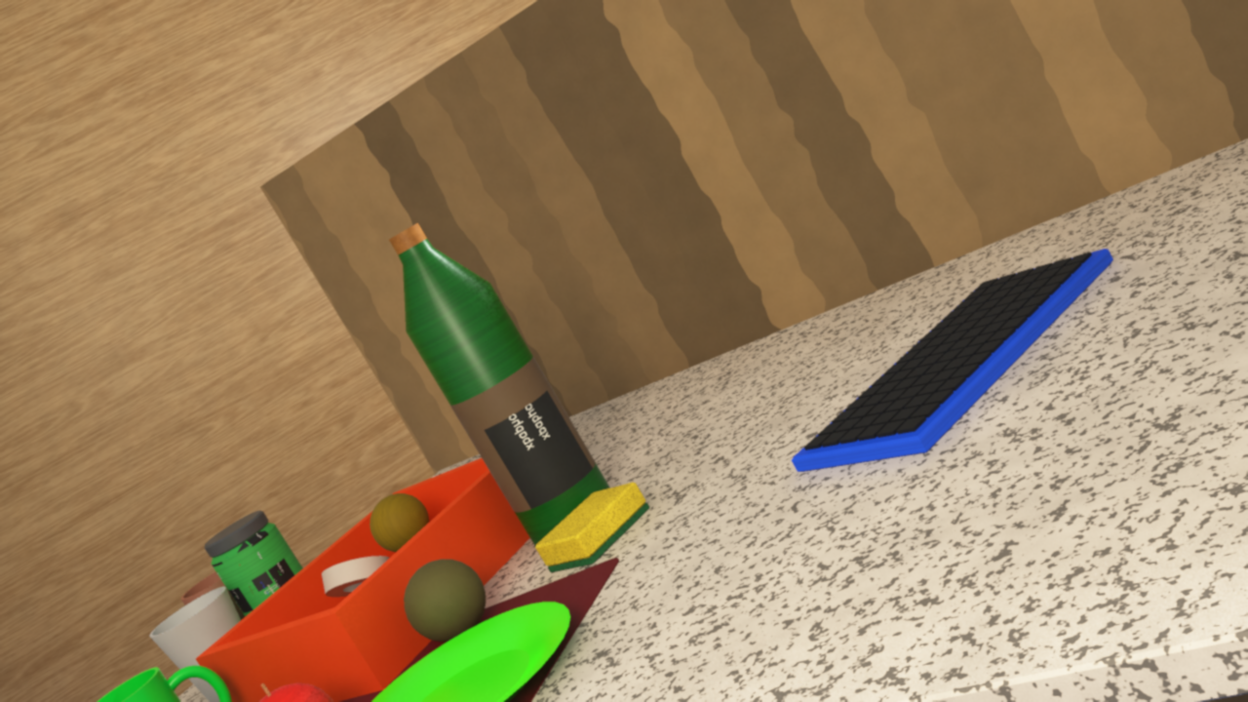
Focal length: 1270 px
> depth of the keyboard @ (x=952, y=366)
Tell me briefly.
Somewhere near 96.8 centimeters.
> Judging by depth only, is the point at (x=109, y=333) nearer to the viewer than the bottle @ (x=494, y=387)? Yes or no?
No.
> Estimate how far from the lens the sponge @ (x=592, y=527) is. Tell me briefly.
Estimated at 105.1 centimeters.
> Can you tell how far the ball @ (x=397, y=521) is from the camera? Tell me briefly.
Close to 119.9 centimeters.
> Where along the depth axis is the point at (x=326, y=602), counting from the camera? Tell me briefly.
Around 123.9 centimeters.
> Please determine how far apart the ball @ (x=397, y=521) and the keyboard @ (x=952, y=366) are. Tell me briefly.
My estimate is 53.9 centimeters.
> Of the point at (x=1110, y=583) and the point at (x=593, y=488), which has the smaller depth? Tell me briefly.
The point at (x=1110, y=583) is the nearer one.
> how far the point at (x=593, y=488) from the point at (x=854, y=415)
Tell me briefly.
27.9 centimeters or so.
